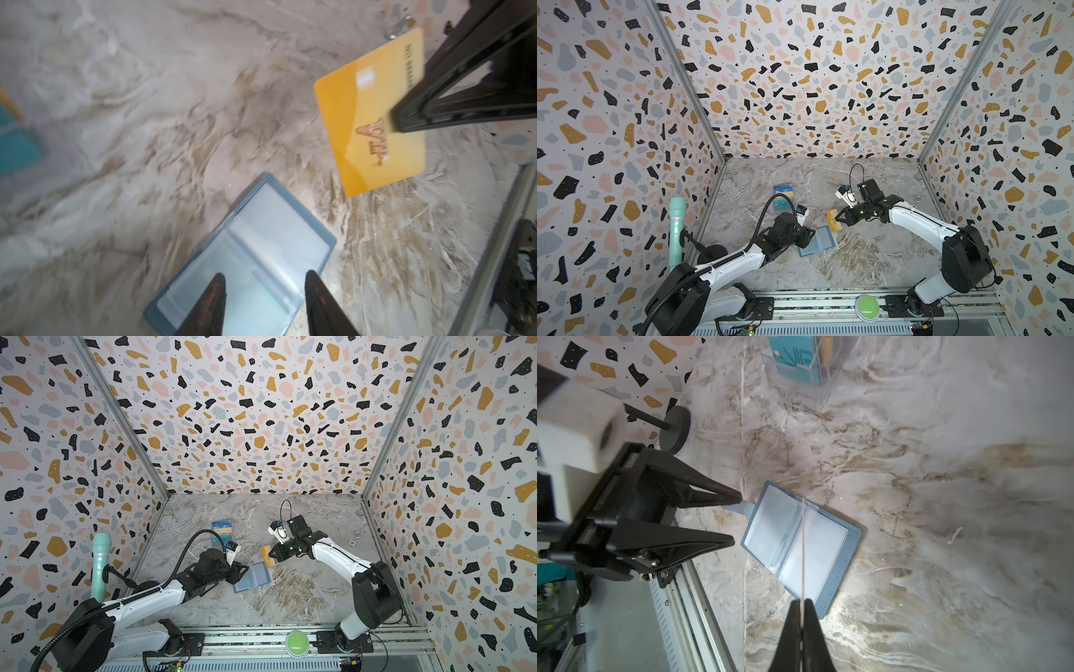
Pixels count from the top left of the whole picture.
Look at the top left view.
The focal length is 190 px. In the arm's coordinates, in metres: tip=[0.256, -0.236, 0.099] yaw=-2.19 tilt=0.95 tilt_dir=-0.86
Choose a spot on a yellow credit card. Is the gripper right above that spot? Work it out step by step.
Yellow credit card: pixel (368, 123)
Going straight down, the gripper lands at: (236, 276)
Offset right in the picture ≈ 0.054 m
Offset up in the picture ≈ 0.081 m
Picture right, in the arm's axes = (cos(yaw), sin(yaw)) = (cos(-2.19), sin(-2.19)) = (-0.580, -0.814)
Picture up, in the arm's axes = (-sin(yaw), cos(yaw)) = (0.814, -0.580)
Move = offset right * picture right + offset up * picture up = 0.054 * (-0.580, -0.814) + 0.081 * (0.814, -0.580) = (0.035, -0.091) m
Target = tip + move = (0.256, -0.236) + (0.035, -0.091) = (0.291, -0.327) m
Length of the move = sqrt(0.035^2 + (-0.091)^2) = 0.097 m
Lined up (within 0.02 m)? 0.097 >= 0.02, so no
